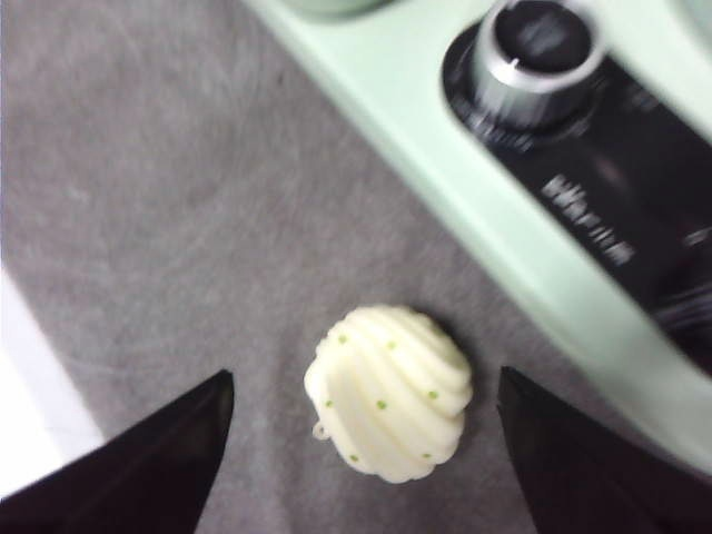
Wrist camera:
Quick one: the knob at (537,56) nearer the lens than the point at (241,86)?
Yep
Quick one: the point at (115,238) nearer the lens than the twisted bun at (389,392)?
Nope
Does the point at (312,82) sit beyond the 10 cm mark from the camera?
Yep
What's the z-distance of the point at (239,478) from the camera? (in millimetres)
184 mm
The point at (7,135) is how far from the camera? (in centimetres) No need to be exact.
23 cm
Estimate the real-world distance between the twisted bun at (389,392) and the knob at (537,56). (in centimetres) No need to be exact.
10 cm
